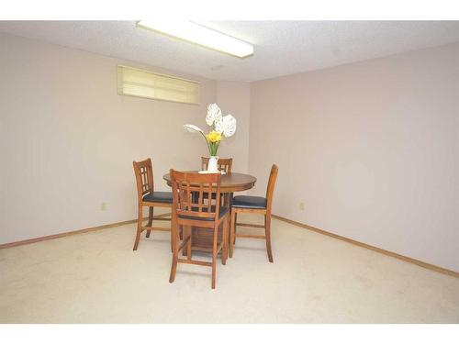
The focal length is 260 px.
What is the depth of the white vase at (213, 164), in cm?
290.0
